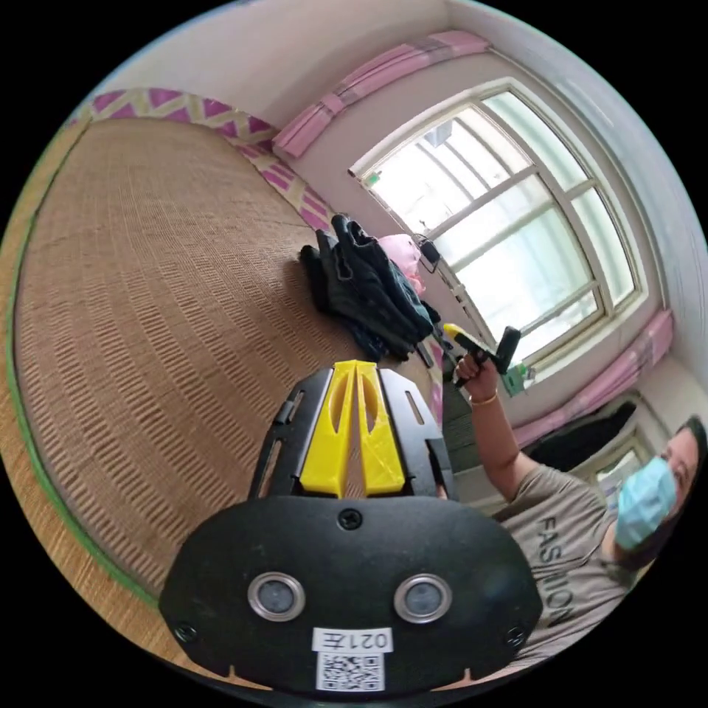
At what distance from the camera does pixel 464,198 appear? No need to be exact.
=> Roughly 1.2 metres from the viewpoint.
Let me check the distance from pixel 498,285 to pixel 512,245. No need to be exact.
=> Somewhere around 0.4 metres.
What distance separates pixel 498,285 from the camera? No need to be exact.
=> Its depth is about 1.4 metres.
